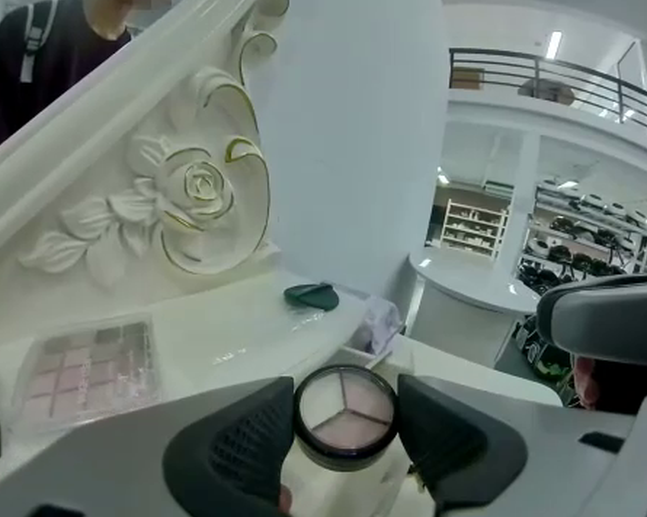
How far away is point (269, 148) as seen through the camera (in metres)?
0.27

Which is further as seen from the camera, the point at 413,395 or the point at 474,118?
the point at 474,118

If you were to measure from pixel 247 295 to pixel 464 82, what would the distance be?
416.7cm

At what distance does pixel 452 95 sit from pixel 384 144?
10.366 ft

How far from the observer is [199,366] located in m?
0.11

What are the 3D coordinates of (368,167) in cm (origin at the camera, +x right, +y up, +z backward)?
(10.6, 22.1, -50.7)

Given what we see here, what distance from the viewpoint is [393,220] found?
0.75 m

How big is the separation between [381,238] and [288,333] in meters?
0.59

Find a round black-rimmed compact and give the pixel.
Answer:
[345,418]

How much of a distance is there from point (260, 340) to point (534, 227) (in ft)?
12.89

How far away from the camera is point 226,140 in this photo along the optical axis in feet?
0.62

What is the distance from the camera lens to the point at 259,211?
236mm

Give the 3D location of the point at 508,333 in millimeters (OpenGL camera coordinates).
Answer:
(690, -277, -635)

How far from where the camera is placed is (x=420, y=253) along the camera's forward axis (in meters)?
1.12

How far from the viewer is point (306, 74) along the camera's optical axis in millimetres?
272

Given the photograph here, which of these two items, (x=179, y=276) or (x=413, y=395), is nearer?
(x=413, y=395)

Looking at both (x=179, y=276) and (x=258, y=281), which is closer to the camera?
(x=179, y=276)

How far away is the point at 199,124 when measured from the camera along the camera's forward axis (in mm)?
164
